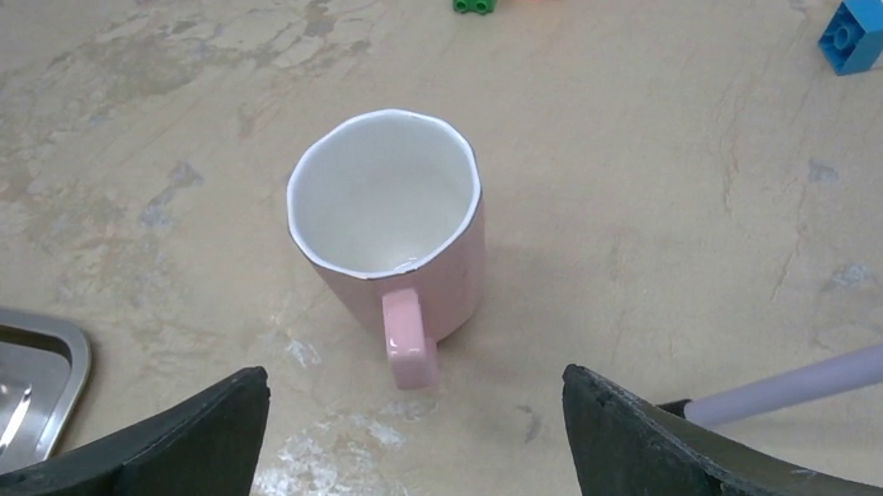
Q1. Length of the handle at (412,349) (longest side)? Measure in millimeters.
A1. 39 millimetres

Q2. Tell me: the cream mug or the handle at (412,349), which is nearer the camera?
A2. the handle

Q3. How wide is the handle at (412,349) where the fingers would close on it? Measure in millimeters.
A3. 15 millimetres

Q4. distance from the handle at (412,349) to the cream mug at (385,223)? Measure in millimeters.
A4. 89 millimetres

